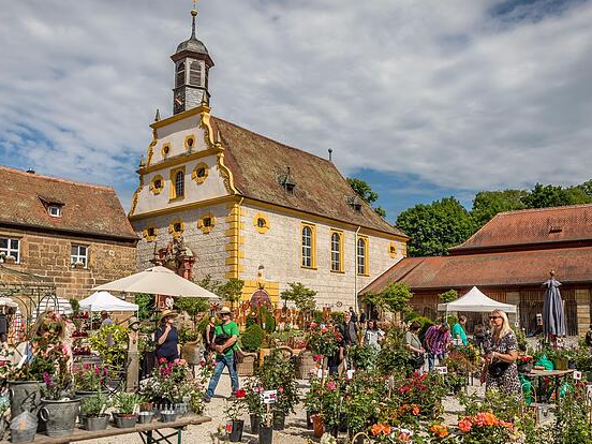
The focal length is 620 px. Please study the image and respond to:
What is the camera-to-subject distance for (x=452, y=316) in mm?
24311

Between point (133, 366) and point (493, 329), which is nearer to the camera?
point (493, 329)

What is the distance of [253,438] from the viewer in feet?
27.9

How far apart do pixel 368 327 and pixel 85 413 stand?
9620 millimetres

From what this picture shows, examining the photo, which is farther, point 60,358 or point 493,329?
point 493,329

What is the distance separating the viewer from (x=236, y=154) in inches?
1111

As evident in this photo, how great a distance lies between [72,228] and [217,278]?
618 cm

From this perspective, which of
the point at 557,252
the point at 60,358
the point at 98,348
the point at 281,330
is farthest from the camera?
the point at 557,252

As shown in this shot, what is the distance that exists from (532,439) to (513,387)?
2.17m

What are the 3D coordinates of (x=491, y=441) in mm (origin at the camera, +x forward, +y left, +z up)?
(5717, -1807, -2026)

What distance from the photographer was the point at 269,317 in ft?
78.9

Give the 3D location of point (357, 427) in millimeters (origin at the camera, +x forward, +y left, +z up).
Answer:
(7810, -780, -2601)

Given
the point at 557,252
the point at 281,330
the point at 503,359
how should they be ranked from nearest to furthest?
the point at 503,359 < the point at 281,330 < the point at 557,252

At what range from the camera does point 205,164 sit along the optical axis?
27.3 m

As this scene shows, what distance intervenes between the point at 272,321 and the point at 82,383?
1724 cm

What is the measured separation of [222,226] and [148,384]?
64.6 feet

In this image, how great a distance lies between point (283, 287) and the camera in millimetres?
27511

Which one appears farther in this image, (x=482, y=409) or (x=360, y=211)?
(x=360, y=211)

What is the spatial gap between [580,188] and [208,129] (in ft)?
127

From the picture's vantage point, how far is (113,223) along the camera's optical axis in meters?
27.0

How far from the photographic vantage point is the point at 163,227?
28.9 metres

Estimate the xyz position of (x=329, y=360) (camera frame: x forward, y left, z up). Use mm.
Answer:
(12945, -708, -2916)

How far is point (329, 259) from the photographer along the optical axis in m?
30.6
